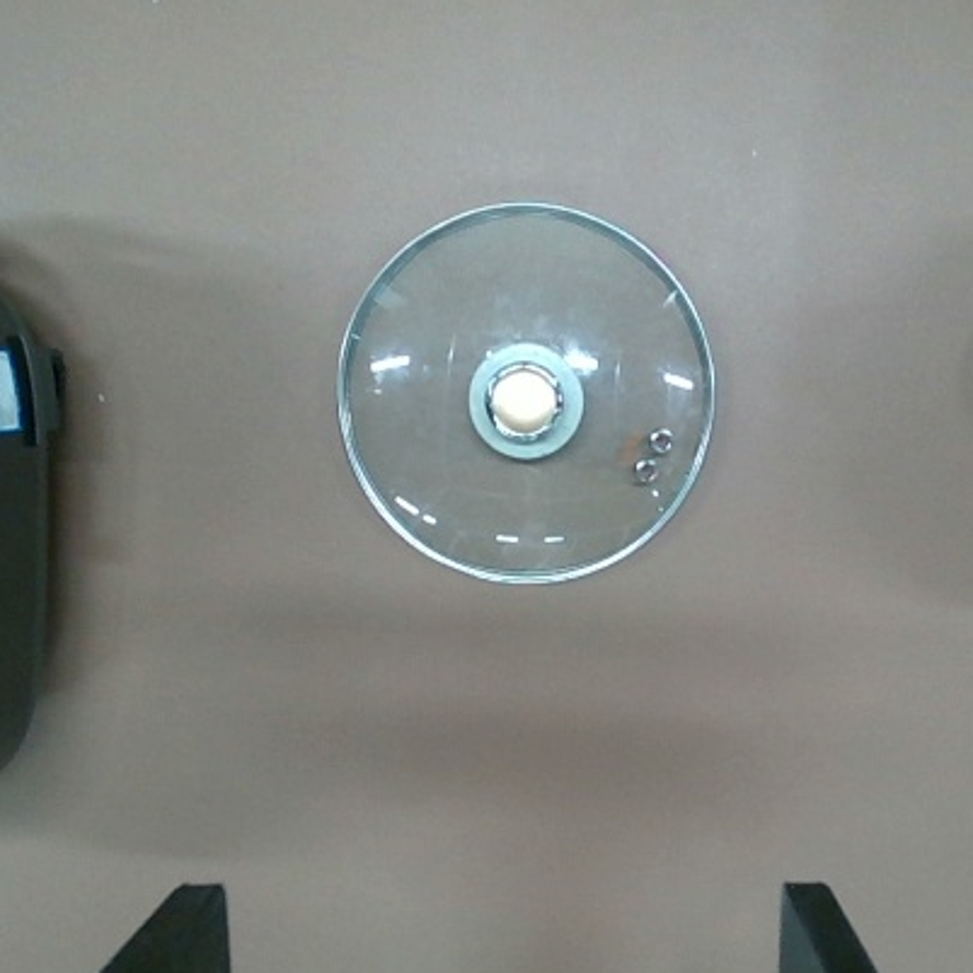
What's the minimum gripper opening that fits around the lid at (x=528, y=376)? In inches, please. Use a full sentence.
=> To fit around the lid at (x=528, y=376), the fingers should spread 9.4 inches.
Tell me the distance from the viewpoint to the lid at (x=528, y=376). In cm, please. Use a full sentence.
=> The estimated depth of the lid at (x=528, y=376) from the camera is 55.8 centimetres.
